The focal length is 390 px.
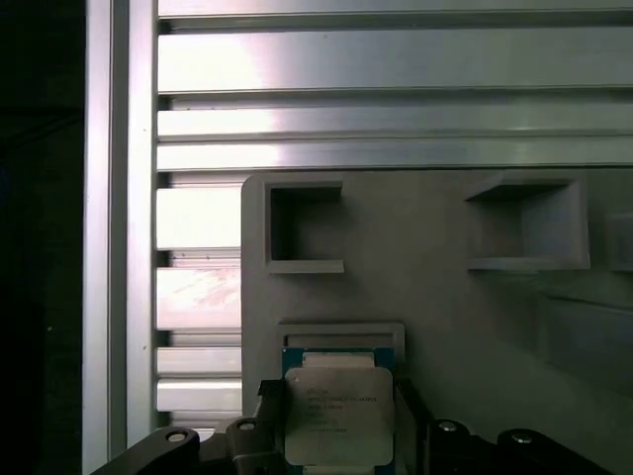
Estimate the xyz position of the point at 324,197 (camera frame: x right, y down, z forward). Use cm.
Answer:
(0.5, -2.0, 17.6)

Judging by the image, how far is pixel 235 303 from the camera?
196mm

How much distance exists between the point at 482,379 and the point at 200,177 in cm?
17.1

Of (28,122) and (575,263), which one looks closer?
(575,263)

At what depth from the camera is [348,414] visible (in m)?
0.149

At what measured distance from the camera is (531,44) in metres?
0.198

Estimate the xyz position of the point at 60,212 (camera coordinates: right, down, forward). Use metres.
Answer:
(-0.683, -0.079, 1.047)

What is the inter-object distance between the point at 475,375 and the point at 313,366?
0.278 ft

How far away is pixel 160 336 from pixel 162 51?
0.481 feet

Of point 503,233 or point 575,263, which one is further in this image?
point 503,233

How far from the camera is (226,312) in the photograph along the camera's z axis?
0.644 feet

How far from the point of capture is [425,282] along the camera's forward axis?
18.8 cm

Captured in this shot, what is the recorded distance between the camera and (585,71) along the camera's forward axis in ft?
0.647

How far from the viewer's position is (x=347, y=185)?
0.629ft

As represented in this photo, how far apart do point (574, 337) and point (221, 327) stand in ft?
0.521

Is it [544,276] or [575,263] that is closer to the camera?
[575,263]

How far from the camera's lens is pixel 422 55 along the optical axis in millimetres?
199
